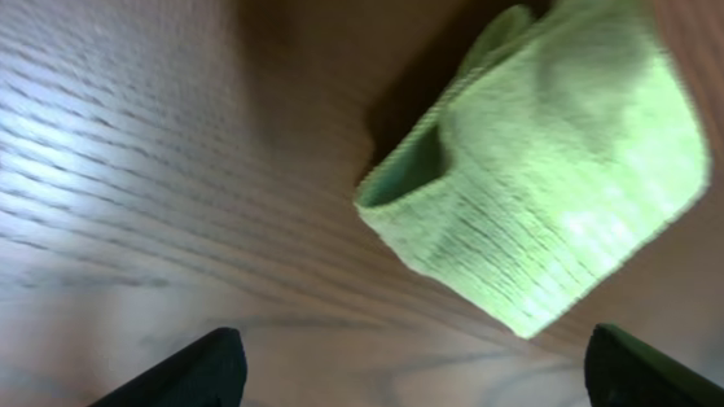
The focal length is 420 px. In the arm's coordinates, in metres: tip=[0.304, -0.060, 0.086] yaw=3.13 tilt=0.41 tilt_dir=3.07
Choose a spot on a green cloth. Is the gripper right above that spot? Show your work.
Green cloth: at (547, 169)
Spot straight below the gripper: (311, 178)
Error right in the picture ≈ 0.086 m
Error up in the picture ≈ 0.007 m
Picture right, in the arm's axes = (cos(yaw), sin(yaw)) = (cos(3.13), sin(3.13)) = (-1.000, 0.012)
Picture up, in the arm's axes = (-sin(yaw), cos(yaw)) = (-0.012, -1.000)
Move = error right × picture right + error up × picture up = 0.086 × (-1.000, 0.012) + 0.007 × (-0.012, -1.000) = (-0.086, -0.006) m
Goal = tip + move = (0.304, -0.060) + (-0.086, -0.006) = (0.218, -0.066) m
Length of the move = √((-0.086)² + (-0.006)²) = 0.086 m
Lined up (within 0.02 m)? 0.086 ≥ 0.02, so no
